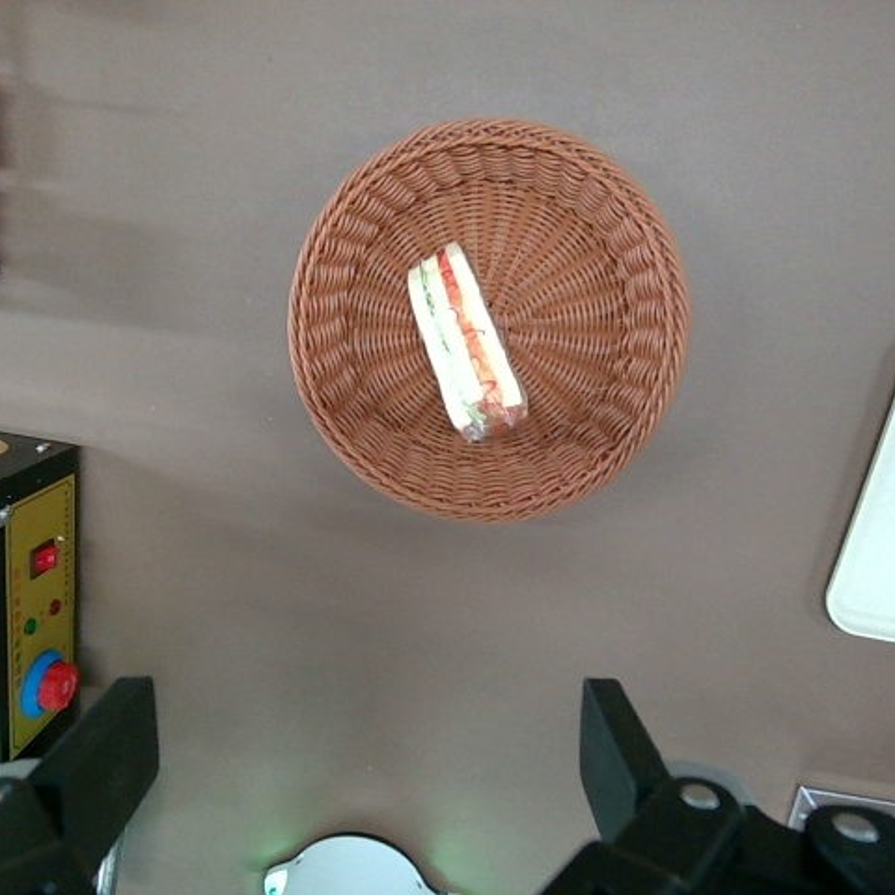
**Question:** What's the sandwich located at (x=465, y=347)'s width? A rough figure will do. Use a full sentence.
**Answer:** A gripper closing on the sandwich located at (x=465, y=347) needs an opening of about 5 centimeters.

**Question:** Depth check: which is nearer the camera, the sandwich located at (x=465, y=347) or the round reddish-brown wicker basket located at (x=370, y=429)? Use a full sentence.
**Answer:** Between the sandwich located at (x=465, y=347) and the round reddish-brown wicker basket located at (x=370, y=429), the one that comes first in depth is the sandwich.

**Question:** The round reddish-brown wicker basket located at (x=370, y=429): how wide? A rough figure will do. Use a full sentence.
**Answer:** The real-world width of the round reddish-brown wicker basket located at (x=370, y=429) is close to 29 centimeters.

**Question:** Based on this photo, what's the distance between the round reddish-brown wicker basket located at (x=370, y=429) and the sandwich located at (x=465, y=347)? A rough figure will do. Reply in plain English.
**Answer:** Straight-line distance, the round reddish-brown wicker basket located at (x=370, y=429) to the sandwich located at (x=465, y=347): 13 centimeters.

